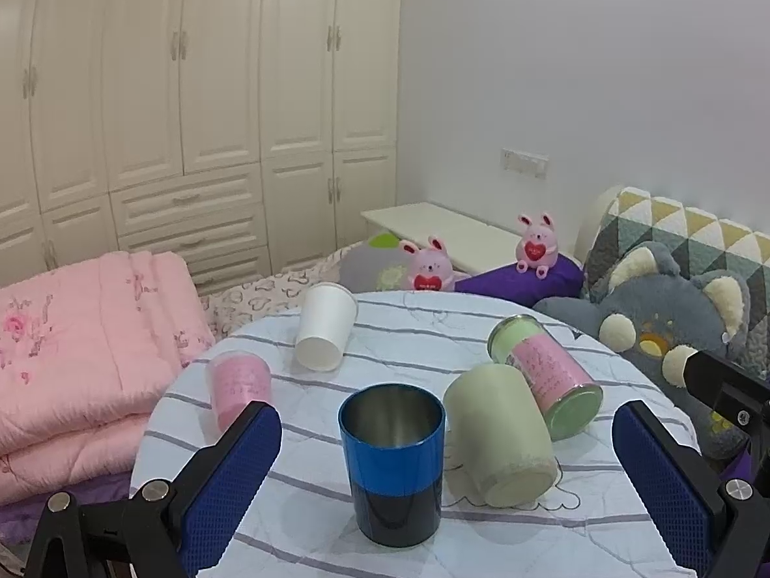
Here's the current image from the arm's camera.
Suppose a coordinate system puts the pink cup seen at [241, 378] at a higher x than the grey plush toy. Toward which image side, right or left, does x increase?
Left
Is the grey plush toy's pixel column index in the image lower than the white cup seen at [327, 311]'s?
No
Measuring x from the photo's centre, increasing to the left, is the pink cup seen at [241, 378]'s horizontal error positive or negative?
Positive
